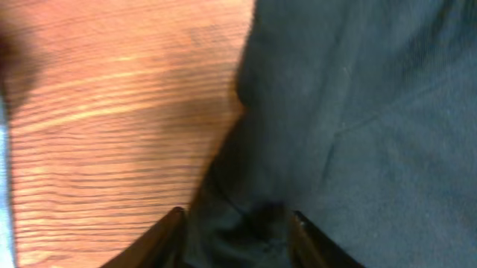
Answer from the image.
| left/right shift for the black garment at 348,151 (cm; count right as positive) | +6.1 |
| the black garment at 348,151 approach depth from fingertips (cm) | 4.5 |
